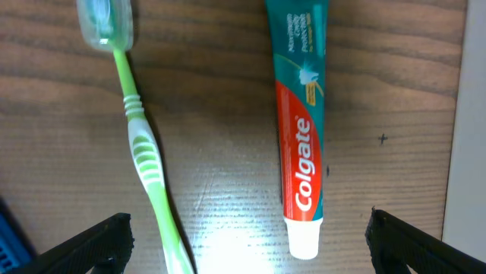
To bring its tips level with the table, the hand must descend 49 millimeters.
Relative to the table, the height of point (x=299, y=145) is 19 millimeters.
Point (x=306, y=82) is 17 millimeters above the table.
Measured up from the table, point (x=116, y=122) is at 0 millimeters.
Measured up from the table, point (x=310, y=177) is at 20 millimeters.
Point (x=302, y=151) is 19 millimeters above the table.
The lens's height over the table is 138 millimeters.
